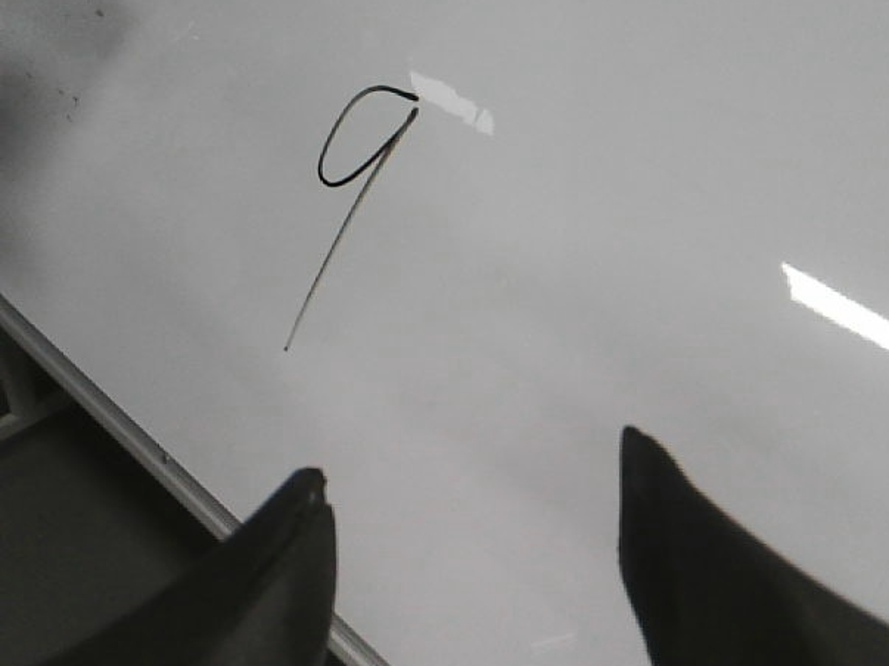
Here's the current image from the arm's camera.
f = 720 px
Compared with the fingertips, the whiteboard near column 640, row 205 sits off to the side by 7.8 centimetres to the right.
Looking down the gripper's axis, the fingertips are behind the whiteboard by 24.7 centimetres.
